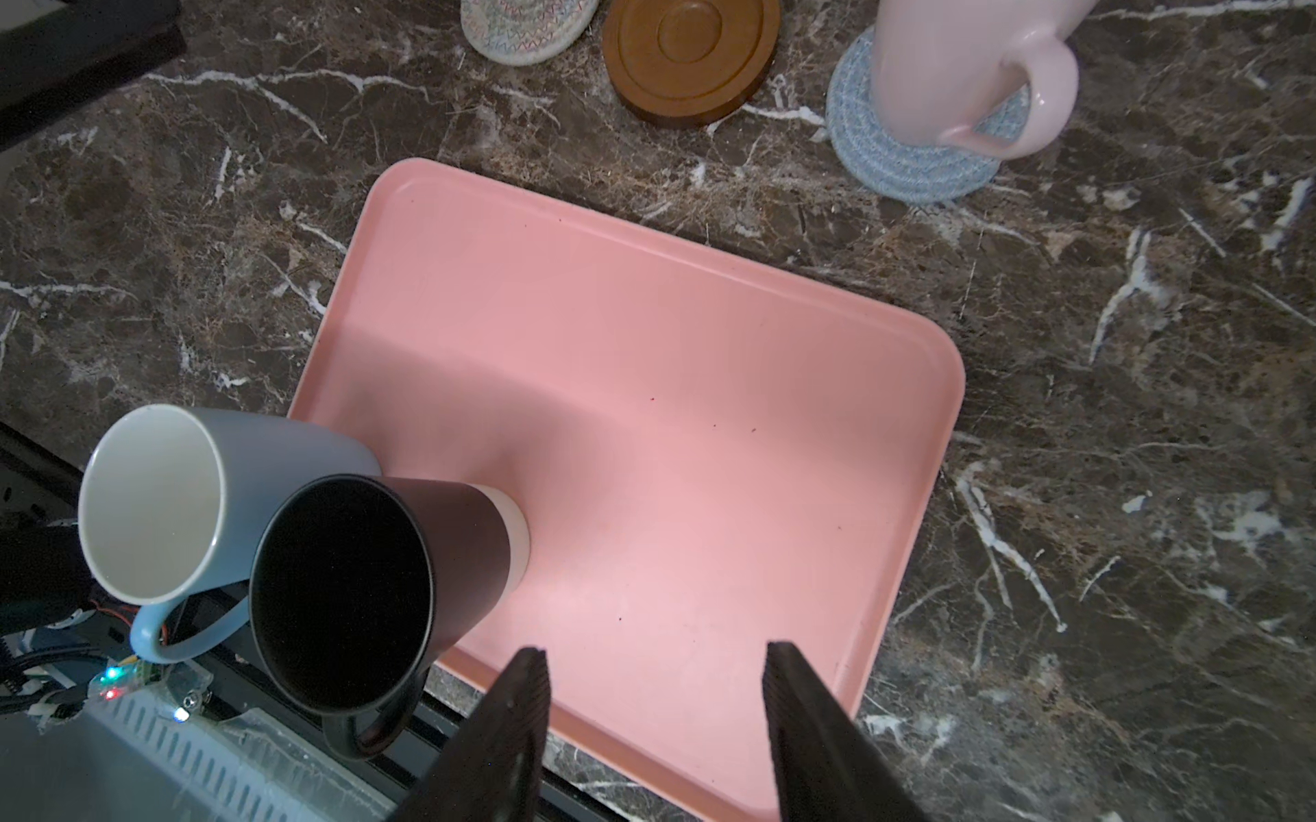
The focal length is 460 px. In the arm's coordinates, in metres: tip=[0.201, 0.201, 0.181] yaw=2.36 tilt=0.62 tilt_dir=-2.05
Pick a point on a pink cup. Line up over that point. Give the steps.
Pink cup: at (957, 53)
Going straight down, the gripper lands at: (715, 542)
Error right in the picture ≈ 0.106 m
Error up in the picture ≈ 0.193 m
Picture right, in the arm's axes = (cos(yaw), sin(yaw)) = (cos(2.36), sin(2.36)) = (-0.710, 0.704)
Picture up, in the arm's axes = (-sin(yaw), cos(yaw)) = (-0.704, -0.710)
Move = error right * picture right + error up * picture up = 0.106 * (-0.710, 0.704) + 0.193 * (-0.704, -0.710) = (-0.211, -0.062) m
Target = tip + move = (0.201, 0.201) + (-0.211, -0.062) = (-0.010, 0.139) m
Length of the move = sqrt((-0.211)^2 + (-0.062)^2) = 0.220 m
Lined up to begin with (within 0.02 m)? 0.220 >= 0.02, so no
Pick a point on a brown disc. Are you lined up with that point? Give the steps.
Brown disc: at (687, 53)
Going straight down, the gripper lands at: (715, 542)
Error right in the picture ≈ -0.011 m
Error up in the picture ≈ 0.279 m
Picture right, in the arm's axes = (cos(yaw), sin(yaw)) = (cos(2.36), sin(2.36)) = (-0.710, 0.704)
Picture up, in the arm's axes = (-sin(yaw), cos(yaw)) = (-0.704, -0.710)
Move = error right * picture right + error up * picture up = -0.011 * (-0.710, 0.704) + 0.279 * (-0.704, -0.710) = (-0.189, -0.206) m
Target = tip + move = (0.201, 0.201) + (-0.189, -0.206) = (0.012, -0.005) m
Length of the move = sqrt((-0.189)^2 + (-0.206)^2) = 0.280 m
Lined up (within 0.02 m)? 0.280 >= 0.02, so no
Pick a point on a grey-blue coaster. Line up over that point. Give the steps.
Grey-blue coaster: at (916, 175)
Going straight down, the gripper lands at: (715, 542)
Error right in the picture ≈ 0.115 m
Error up in the picture ≈ 0.188 m
Picture right, in the arm's axes = (cos(yaw), sin(yaw)) = (cos(2.36), sin(2.36)) = (-0.710, 0.704)
Picture up, in the arm's axes = (-sin(yaw), cos(yaw)) = (-0.704, -0.710)
Move = error right * picture right + error up * picture up = 0.115 * (-0.710, 0.704) + 0.188 * (-0.704, -0.710) = (-0.214, -0.053) m
Target = tip + move = (0.201, 0.201) + (-0.214, -0.053) = (-0.013, 0.148) m
Length of the move = sqrt((-0.214)^2 + (-0.053)^2) = 0.220 m
Lined up to begin with (within 0.02 m)? 0.220 >= 0.02, so no
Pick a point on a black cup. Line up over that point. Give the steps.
Black cup: at (391, 560)
Going straight down, the gripper lands at: (715, 542)
Error right in the picture ≈ -0.178 m
Error up in the picture ≈ -0.009 m
Picture right, in the arm's axes = (cos(yaw), sin(yaw)) = (cos(2.36), sin(2.36)) = (-0.710, 0.704)
Picture up, in the arm's axes = (-sin(yaw), cos(yaw)) = (-0.704, -0.710)
Move = error right * picture right + error up * picture up = -0.178 * (-0.710, 0.704) + (-0.009) * (-0.704, -0.710) = (0.133, -0.119) m
Target = tip + move = (0.201, 0.201) + (0.133, -0.119) = (0.334, 0.082) m
Length of the move = sqrt(0.133^2 + (-0.119)^2) = 0.178 m
Lined up to begin with (within 0.02 m)? 0.178 >= 0.02, so no
